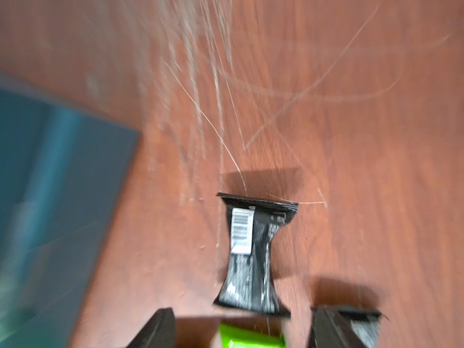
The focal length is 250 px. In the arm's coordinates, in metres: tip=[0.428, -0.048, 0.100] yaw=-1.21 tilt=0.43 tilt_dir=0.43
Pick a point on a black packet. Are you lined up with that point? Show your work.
Black packet: pixel (257, 217)
Going straight down, the gripper lands at: (254, 264)
Gap right in the image ≈ 0.001 m
Gap up in the image ≈ 0.029 m
Image right, in the arm's axes = (cos(yaw), sin(yaw)) = (cos(-1.21), sin(-1.21)) = (0.353, -0.936)
Image up, in the arm's axes = (-sin(yaw), cos(yaw)) = (0.936, 0.353)
Move = gap right * image right + gap up * image up = 0.001 * (0.353, -0.936) + 0.029 * (0.936, 0.353) = (0.027, 0.009) m
New position = tip + move = (0.428, -0.048) + (0.027, 0.009) = (0.455, -0.039) m
Length of the move = sqrt(0.027^2 + 0.009^2) = 0.028 m
Lined up (within 0.02 m)? 0.028 >= 0.02, so no
